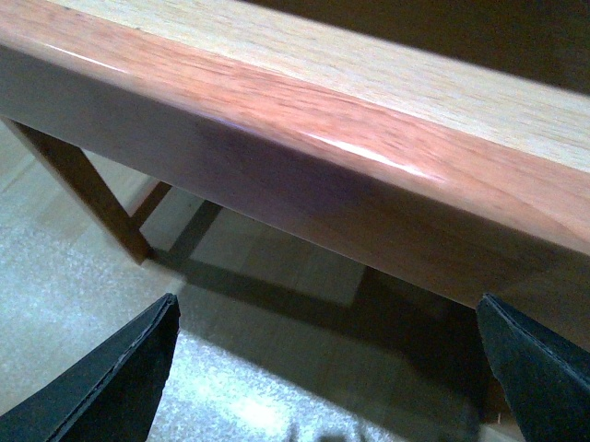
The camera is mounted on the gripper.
(1) What's the distance to the spot at pixel 176,148 from the camera position in cm? No need to be exact. Just the number.
Solution: 11
(2) What's the range from the camera to the spot at pixel 485,341 in cm? No need to be exact. Just the number.
Solution: 10
(3) Say the depth of the spot at pixel 422,137. Answer in cm. No need to be exact. Just the number.
Solution: 9
